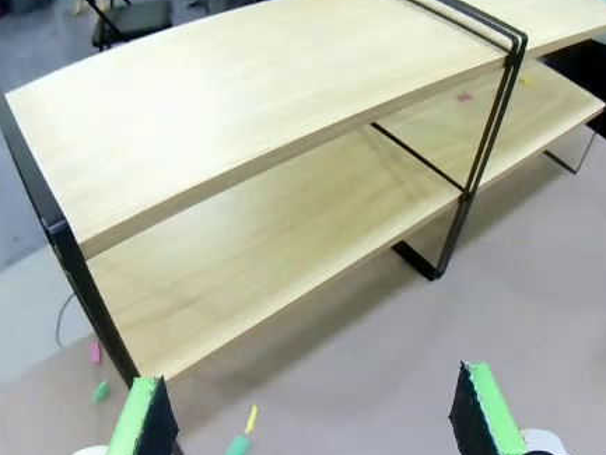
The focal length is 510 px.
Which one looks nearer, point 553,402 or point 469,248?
point 553,402

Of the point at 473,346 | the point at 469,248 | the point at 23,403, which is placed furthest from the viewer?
the point at 469,248

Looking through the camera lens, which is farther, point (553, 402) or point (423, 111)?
point (423, 111)

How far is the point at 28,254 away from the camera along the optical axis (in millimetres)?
1699

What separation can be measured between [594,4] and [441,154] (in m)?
0.32

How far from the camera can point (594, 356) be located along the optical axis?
59.2cm

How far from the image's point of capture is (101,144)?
1.007 feet

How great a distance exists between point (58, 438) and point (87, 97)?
38.4cm

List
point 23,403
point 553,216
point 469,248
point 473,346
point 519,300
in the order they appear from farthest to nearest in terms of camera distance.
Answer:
point 553,216
point 469,248
point 519,300
point 473,346
point 23,403

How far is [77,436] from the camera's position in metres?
0.50

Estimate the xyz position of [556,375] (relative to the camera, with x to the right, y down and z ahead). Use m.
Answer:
(0.323, 0.186, 0.574)

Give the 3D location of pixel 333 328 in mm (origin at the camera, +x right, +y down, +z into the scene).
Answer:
(38, 123, 614)

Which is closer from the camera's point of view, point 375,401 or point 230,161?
point 230,161

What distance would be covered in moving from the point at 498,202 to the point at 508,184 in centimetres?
5.6

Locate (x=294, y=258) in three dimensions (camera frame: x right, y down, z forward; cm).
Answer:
(-0.8, 2.9, 48.2)

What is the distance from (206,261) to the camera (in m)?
0.48

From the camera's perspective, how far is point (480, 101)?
0.69 meters

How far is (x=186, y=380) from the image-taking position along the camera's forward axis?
0.56 meters

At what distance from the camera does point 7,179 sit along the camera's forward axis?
6.450 feet

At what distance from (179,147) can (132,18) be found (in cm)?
226.2

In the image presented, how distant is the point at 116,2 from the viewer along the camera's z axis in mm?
2831

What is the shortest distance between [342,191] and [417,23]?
0.20m

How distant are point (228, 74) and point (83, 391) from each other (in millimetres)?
404
